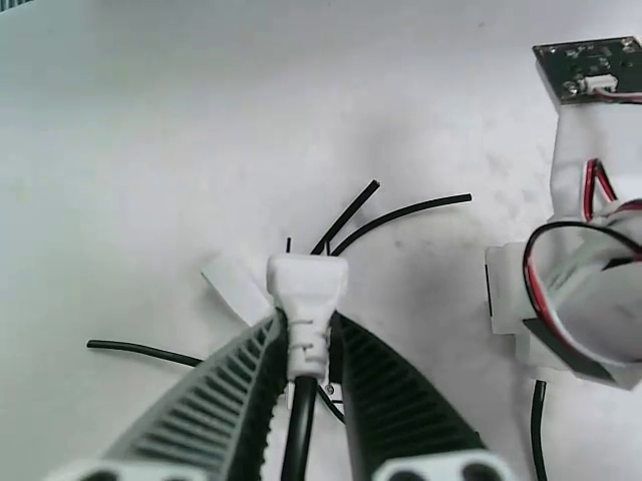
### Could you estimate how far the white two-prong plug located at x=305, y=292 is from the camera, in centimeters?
12.7

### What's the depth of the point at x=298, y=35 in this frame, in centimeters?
32.8

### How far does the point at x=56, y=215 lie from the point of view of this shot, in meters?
0.323

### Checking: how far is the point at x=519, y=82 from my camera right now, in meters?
0.302

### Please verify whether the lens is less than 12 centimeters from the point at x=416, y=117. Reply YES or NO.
NO

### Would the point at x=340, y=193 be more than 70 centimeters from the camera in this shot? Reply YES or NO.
NO

